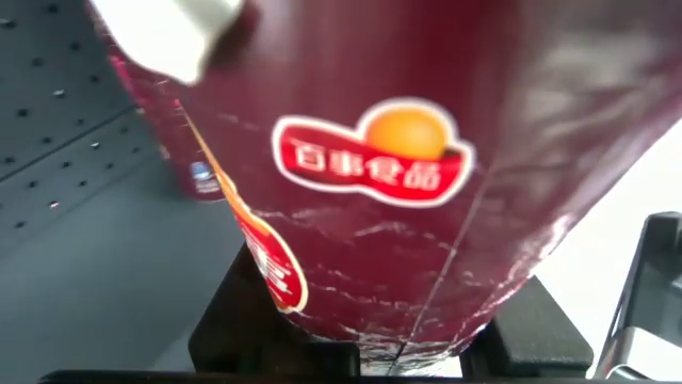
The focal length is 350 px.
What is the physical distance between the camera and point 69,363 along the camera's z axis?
0.734 feet
